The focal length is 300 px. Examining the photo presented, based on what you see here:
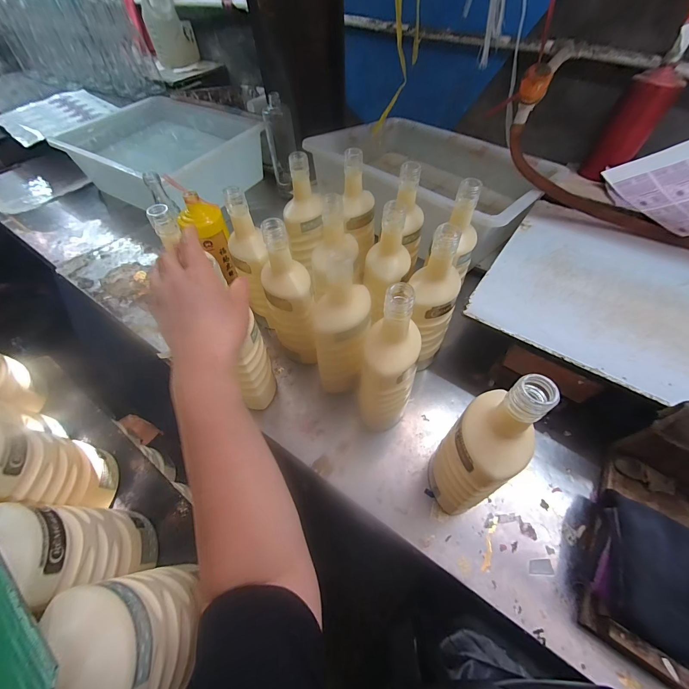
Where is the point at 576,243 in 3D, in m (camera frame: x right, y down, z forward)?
(0.412, -0.180, 0.540)

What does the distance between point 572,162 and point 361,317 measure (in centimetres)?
75.0

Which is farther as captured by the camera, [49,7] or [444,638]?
[49,7]

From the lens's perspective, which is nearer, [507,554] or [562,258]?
[507,554]

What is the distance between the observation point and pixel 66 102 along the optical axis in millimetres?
1028

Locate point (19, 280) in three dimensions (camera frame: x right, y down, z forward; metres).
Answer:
(-1.202, -0.235, 1.122)

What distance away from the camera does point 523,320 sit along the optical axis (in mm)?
450

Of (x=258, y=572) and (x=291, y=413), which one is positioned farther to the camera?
(x=291, y=413)

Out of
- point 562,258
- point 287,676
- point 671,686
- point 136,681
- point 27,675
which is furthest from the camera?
point 562,258

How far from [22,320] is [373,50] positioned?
1.585 meters

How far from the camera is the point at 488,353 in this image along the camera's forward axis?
60.4 centimetres

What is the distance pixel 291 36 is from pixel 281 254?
0.610 metres

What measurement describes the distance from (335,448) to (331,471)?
34mm

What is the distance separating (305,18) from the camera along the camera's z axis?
0.671 metres

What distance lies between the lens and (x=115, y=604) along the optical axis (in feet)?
0.751

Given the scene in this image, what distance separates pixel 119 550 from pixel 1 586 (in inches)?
7.91

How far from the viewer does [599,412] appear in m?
0.477

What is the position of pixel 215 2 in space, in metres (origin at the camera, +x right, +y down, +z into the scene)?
(-0.422, -1.122, 0.996)

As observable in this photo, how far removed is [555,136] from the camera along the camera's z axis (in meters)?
0.736

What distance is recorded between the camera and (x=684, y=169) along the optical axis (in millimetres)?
612

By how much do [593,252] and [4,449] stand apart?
0.847 m

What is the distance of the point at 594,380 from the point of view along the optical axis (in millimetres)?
400

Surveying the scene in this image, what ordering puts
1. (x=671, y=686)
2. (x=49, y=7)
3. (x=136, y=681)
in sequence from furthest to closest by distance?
(x=49, y=7)
(x=671, y=686)
(x=136, y=681)
